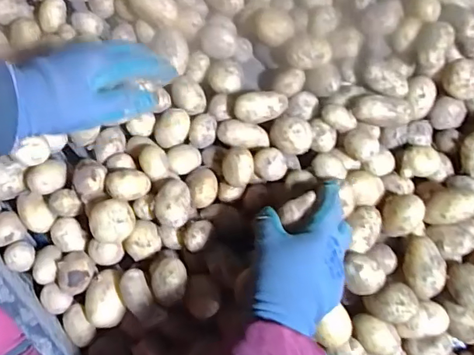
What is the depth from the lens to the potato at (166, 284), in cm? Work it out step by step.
Edges: (167, 256), (167, 305)
Actual span across the view ~ 5.1 cm
Span in the image = 305 - 256 = 49 px
Focal length ~ 460 px
Distance from the camera = focal length * actual span / span in the image = 460 * 5.1 / 49 = 47.9 cm
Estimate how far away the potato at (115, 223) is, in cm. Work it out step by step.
Edges: (88, 220), (135, 220)
Actual span across the view ~ 5.1 cm
Span in the image = 135 - 88 = 47 px
Distance from the camera = focal length * actual span / span in the image = 460 * 5.1 / 47 = 49.9 cm
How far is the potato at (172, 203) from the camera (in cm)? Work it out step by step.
Edges: (174, 178), (174, 228)
Actual span across the view ~ 5.5 cm
Span in the image = 228 - 178 = 50 px
Distance from the camera = focal length * actual span / span in the image = 460 * 5.5 / 50 = 50.6 cm
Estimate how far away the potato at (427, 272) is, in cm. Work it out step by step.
Edges: (424, 236), (424, 300)
Actual span across the view ~ 6.9 cm
Span in the image = 300 - 236 = 64 px
Distance from the camera = focal length * actual span / span in the image = 460 * 6.9 / 64 = 49.6 cm
